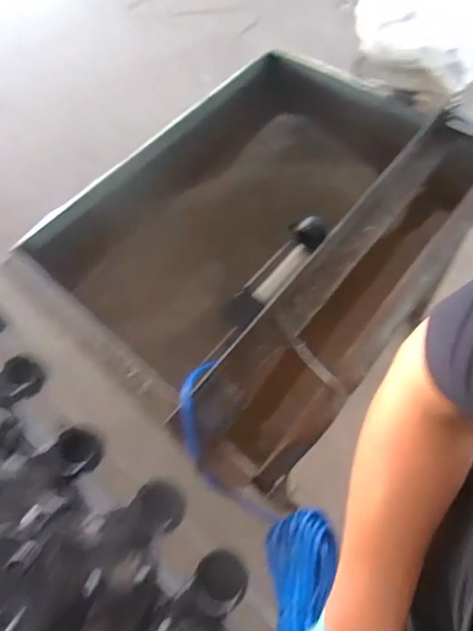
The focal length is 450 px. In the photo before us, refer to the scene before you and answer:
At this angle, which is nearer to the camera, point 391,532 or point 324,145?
point 391,532

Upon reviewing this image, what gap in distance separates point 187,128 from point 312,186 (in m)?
0.308

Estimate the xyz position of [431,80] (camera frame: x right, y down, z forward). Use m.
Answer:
(0.878, -1.057, 1.848)

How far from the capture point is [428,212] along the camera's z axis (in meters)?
0.869

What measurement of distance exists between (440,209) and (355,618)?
2.401 ft

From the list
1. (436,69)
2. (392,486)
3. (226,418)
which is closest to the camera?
(392,486)

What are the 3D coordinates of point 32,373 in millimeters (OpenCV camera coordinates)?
(-278, 76, 653)

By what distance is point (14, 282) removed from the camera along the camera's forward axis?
77.6 centimetres

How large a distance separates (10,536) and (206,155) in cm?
87.2

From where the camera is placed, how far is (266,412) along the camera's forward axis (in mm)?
797

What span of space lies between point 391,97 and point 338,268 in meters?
0.407

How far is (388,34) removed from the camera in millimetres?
1878

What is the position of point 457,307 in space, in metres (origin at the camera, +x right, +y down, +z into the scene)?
(0.173, -0.006, 0.342)

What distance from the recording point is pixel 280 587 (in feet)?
1.814

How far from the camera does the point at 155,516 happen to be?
1.824 ft

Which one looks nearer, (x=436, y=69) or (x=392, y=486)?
(x=392, y=486)

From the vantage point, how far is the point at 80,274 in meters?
0.809

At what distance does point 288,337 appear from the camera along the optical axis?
25.42 inches

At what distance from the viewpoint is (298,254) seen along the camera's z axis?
33.20 inches

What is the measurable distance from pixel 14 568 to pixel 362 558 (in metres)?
0.262

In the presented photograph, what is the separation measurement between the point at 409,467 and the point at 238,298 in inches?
20.37

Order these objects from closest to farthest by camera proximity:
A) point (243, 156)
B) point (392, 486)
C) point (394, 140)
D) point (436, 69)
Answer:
point (392, 486), point (394, 140), point (243, 156), point (436, 69)

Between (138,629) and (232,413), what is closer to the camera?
(138,629)
